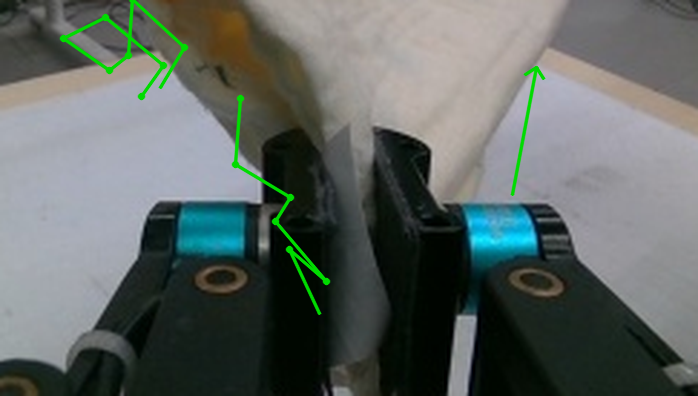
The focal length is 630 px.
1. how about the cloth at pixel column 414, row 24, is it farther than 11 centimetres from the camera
Yes
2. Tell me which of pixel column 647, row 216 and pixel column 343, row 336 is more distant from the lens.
Pixel column 647, row 216
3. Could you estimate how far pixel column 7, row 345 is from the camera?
27.5 centimetres
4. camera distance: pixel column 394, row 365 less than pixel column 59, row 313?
Yes
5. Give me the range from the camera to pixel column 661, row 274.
39.1 centimetres
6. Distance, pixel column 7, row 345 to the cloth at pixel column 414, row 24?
23.0 centimetres
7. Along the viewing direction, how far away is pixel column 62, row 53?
188.9 centimetres
